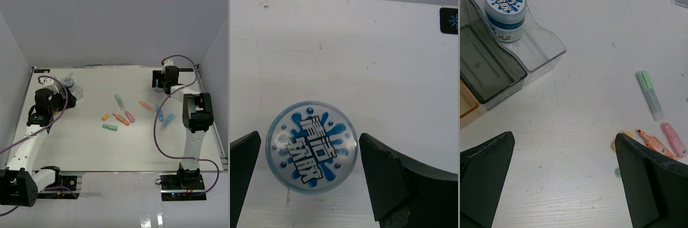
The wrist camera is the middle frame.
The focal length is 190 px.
Operator: Say the depth of the black square at (453, 20). Use metres. No need to be exact.
Robot: ~0.22 m
Operator: Which way must you shift to be aligned with the black square at (453, 20): left or right?
Robot: right
